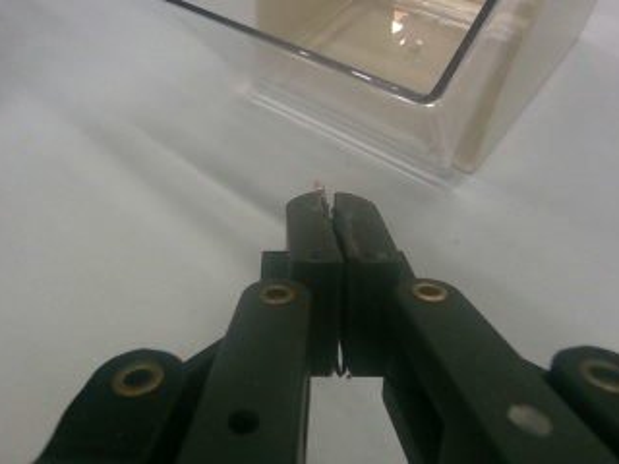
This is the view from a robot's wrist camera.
The distance from the camera to point x=393, y=368 is 7.8 centimetres.
Relative to point x=227, y=74, point x=84, y=31 is further back by 4.2 centimetres.
Out of point x=39, y=188 and point x=128, y=261, closest to the camera is point x=128, y=261.
